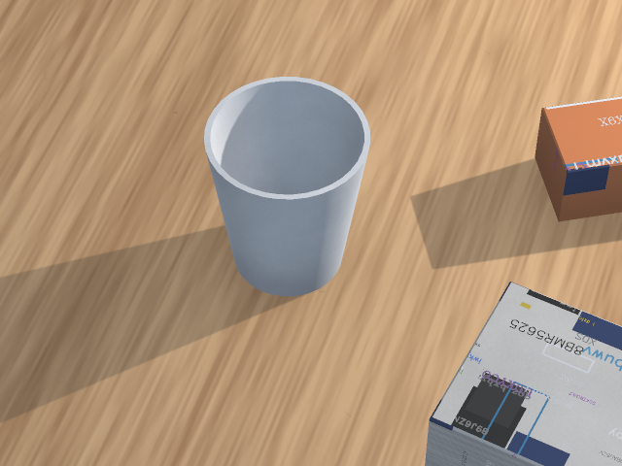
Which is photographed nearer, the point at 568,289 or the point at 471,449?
the point at 471,449

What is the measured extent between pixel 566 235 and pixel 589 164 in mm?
44

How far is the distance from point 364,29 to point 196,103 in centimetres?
11.2

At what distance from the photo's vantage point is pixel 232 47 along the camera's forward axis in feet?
3.499

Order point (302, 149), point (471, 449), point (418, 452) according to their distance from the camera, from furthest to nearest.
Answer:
point (302, 149), point (418, 452), point (471, 449)

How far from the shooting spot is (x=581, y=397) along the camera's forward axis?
0.666 meters

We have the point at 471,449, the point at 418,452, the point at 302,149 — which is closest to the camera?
the point at 471,449

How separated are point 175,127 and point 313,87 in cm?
12.8

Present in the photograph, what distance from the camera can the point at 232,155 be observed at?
936 mm

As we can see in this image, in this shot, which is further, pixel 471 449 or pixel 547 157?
pixel 547 157

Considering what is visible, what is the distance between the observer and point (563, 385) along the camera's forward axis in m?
0.669

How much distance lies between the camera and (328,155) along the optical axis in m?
0.947

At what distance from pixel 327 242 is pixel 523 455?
0.286 meters

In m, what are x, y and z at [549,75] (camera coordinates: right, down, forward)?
(0.135, -0.089, 1.053)

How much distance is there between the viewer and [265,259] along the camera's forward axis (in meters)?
0.924

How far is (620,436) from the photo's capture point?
2.150 feet

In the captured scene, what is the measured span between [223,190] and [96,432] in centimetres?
13.2

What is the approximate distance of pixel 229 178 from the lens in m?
0.883

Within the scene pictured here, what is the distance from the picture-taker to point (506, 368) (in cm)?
67.4

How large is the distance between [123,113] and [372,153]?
0.462 feet

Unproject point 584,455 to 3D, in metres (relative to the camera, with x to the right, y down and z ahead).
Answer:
(0.096, 0.078, 0.650)

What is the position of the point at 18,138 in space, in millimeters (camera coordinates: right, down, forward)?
(-160, -52, 1021)
